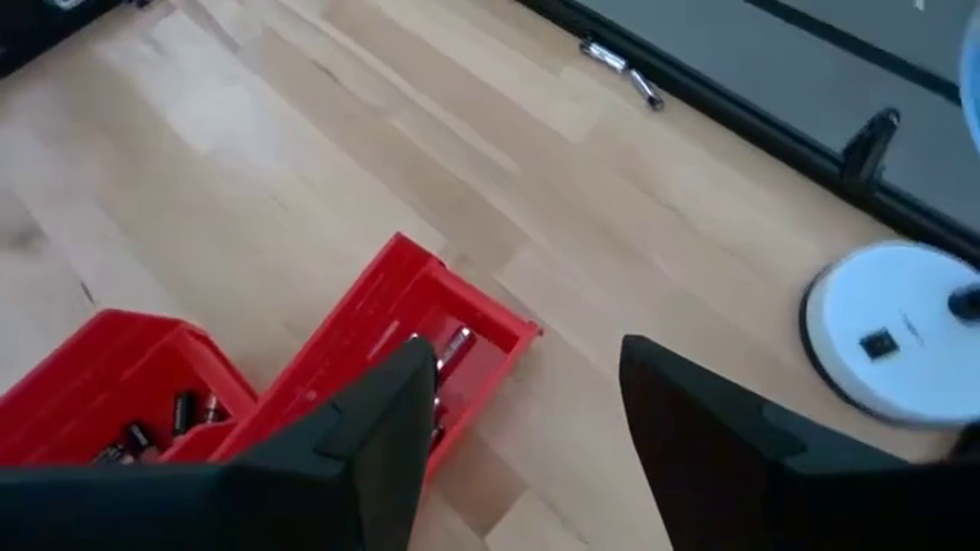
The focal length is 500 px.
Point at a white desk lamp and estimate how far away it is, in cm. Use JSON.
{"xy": [890, 311], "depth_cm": 34.1}
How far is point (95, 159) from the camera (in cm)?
47.0
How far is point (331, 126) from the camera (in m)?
0.47
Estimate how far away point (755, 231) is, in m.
0.40
